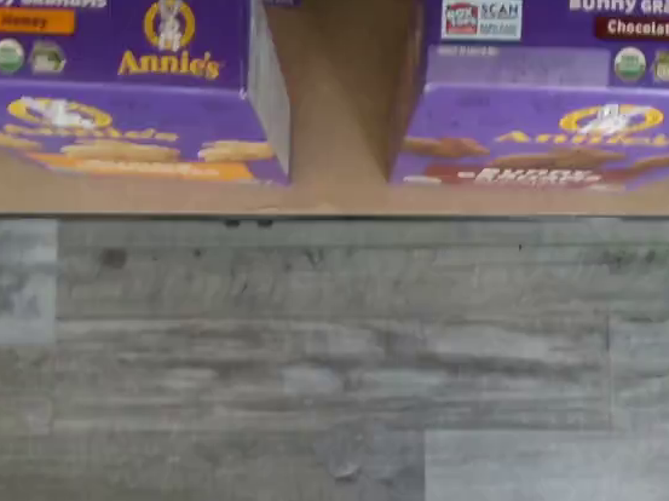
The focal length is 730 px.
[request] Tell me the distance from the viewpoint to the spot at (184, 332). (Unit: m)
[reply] Looks like 0.494 m.
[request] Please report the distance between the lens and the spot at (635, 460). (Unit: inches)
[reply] Around 19.1 in.
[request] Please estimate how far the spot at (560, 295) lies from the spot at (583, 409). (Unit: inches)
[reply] Around 3.0 in.
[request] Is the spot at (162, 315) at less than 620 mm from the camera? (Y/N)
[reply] Y
